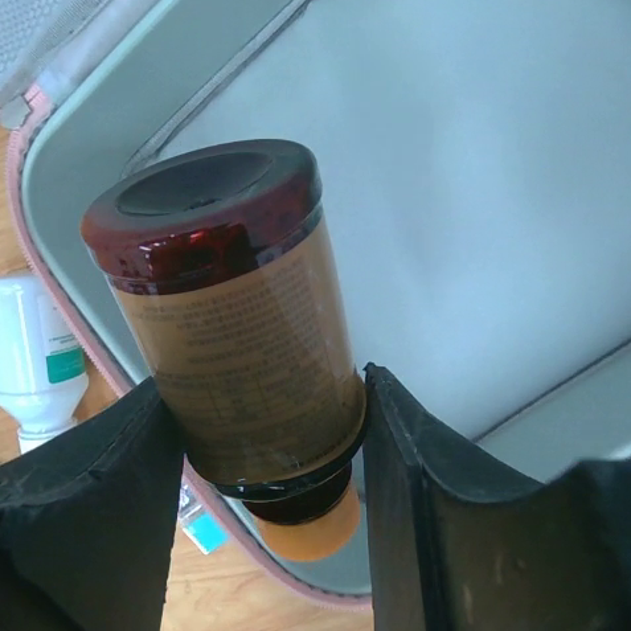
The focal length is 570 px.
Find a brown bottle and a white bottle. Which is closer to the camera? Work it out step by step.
Brown bottle: at (204, 233), depth ≈ 9.3 cm
White bottle: at (41, 380), depth ≈ 27.5 cm
Comparison: 9.3 < 27.5
Answer: brown bottle
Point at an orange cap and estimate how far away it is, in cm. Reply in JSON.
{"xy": [306, 541], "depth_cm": 13.7}
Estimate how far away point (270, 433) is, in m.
0.113
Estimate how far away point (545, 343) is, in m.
0.250
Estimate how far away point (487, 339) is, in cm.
25.6
